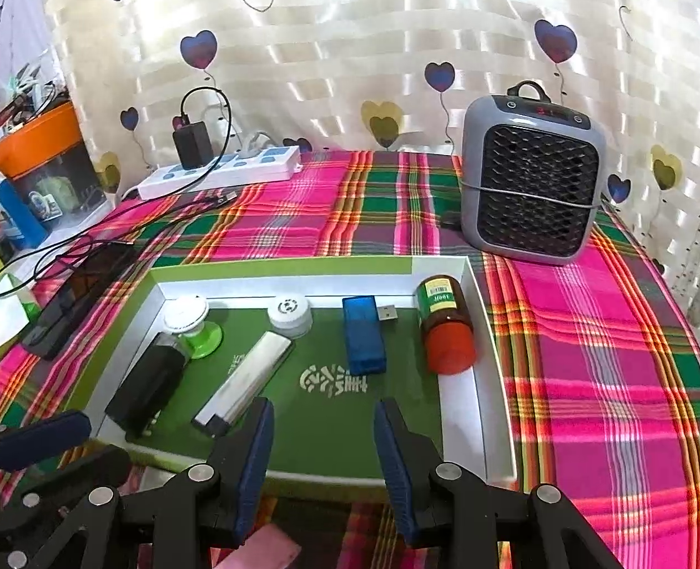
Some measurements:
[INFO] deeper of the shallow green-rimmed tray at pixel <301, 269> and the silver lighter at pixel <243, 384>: shallow green-rimmed tray
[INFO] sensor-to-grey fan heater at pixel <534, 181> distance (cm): 22.0
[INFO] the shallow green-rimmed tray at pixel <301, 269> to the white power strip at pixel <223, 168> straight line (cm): 28.7
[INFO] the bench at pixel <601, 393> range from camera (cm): 16.7
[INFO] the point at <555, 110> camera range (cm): 19.3
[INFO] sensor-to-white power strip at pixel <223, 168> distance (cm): 43.3
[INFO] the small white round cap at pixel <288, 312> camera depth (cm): 21.2
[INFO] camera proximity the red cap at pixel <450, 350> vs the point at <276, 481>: point at <276, 481>
